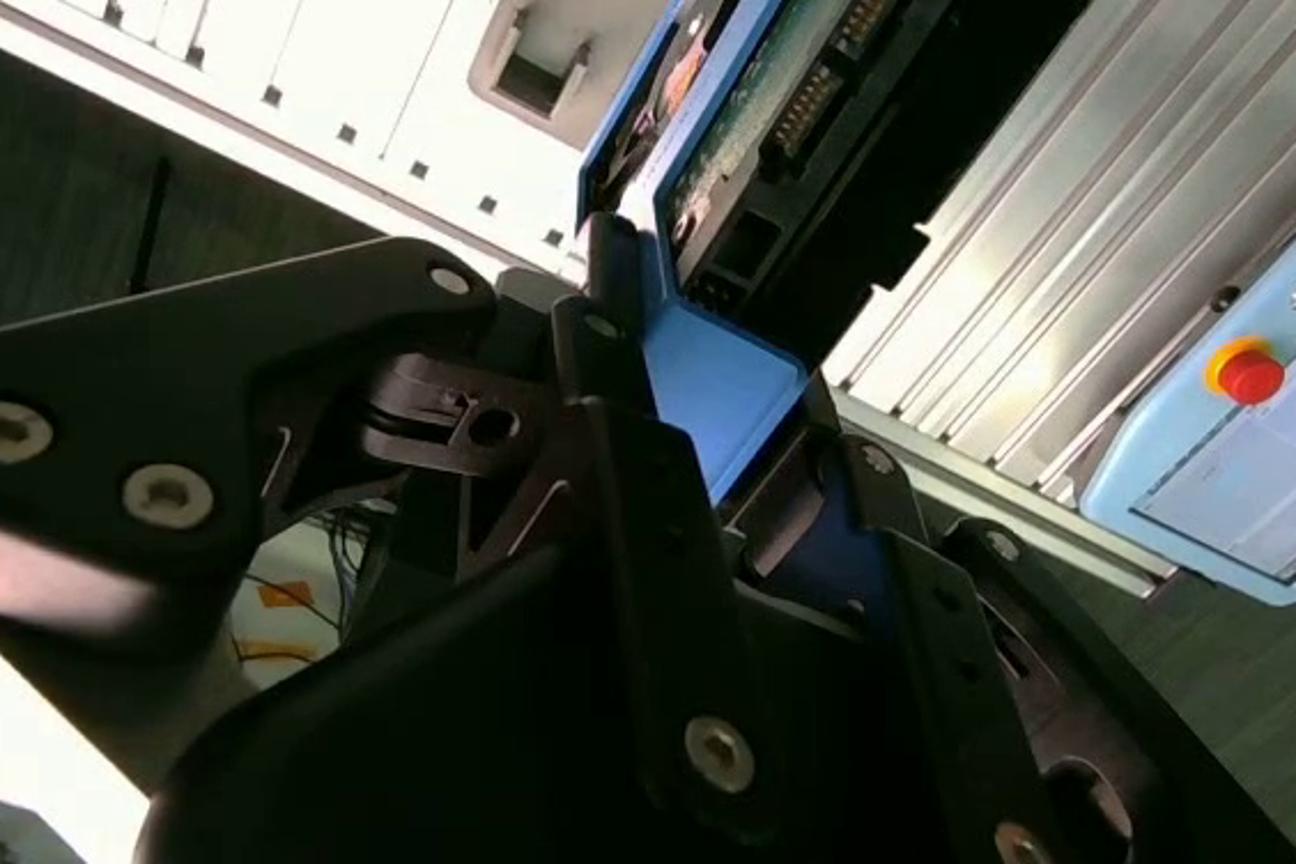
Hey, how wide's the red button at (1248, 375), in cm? approximately 2.9 centimetres
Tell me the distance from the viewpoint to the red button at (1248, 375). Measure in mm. approximately 484 millimetres
